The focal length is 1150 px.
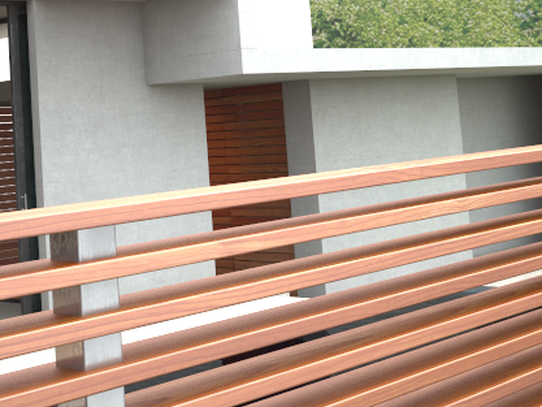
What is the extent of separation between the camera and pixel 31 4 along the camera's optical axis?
11483 mm

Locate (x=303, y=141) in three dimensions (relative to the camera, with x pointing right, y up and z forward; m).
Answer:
(0.41, 0.79, 14.73)

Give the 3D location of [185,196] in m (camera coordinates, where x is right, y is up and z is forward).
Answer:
(-0.15, 0.01, 2.03)

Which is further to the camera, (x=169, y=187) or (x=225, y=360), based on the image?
(x=169, y=187)

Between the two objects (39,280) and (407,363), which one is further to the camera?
(407,363)

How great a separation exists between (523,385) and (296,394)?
675mm

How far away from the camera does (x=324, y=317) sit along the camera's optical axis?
2.30 m

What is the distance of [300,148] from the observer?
48.5 feet

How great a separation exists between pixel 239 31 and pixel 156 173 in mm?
2045

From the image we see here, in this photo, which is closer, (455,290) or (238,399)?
(238,399)

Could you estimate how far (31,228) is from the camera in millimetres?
1798

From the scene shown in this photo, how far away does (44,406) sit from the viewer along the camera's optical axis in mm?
1823

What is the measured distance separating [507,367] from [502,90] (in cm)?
1823

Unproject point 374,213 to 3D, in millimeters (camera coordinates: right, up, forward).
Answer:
(215, -19, 2422)

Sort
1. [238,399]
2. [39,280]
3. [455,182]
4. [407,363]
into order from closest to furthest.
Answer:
[39,280] → [238,399] → [407,363] → [455,182]

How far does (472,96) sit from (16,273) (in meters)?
18.6

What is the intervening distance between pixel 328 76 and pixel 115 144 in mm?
3057

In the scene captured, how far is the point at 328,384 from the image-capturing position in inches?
97.8

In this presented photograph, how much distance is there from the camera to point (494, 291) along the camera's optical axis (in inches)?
116

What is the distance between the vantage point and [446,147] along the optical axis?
1673 cm

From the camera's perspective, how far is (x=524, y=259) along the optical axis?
2.86 meters

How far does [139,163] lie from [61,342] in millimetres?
10738

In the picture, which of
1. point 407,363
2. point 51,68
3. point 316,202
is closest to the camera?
point 407,363
